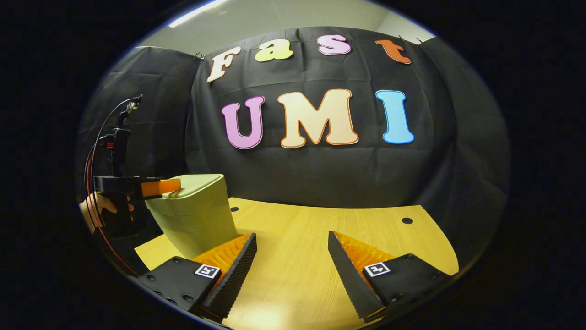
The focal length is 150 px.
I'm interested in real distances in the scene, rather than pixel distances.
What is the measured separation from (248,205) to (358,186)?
1.854 ft

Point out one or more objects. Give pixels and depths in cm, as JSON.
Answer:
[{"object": "wooden bench", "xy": [311, 247], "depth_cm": 41.4}, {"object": "pale green garbage bin", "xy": [194, 215], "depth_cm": 24.2}]

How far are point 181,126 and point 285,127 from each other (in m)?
0.80

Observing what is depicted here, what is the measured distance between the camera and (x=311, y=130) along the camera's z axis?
2.094 ft

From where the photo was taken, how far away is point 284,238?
467 millimetres

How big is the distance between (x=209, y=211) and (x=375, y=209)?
68.9 cm

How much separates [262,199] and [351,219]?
487mm

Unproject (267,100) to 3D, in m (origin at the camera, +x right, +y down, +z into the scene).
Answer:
(-0.138, -0.399, 0.666)

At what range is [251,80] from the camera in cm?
66.6

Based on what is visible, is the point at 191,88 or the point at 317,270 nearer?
the point at 317,270

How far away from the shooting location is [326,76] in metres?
0.57

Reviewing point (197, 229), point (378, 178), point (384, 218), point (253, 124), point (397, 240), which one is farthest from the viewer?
point (253, 124)

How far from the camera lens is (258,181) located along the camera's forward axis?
0.77m

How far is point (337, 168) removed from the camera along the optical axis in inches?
25.35

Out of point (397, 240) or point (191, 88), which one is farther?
point (191, 88)

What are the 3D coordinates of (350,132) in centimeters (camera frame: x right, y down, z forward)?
(25.2, -18.5, 59.2)

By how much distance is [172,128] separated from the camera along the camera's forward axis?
0.70 metres

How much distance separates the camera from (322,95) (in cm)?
59.2
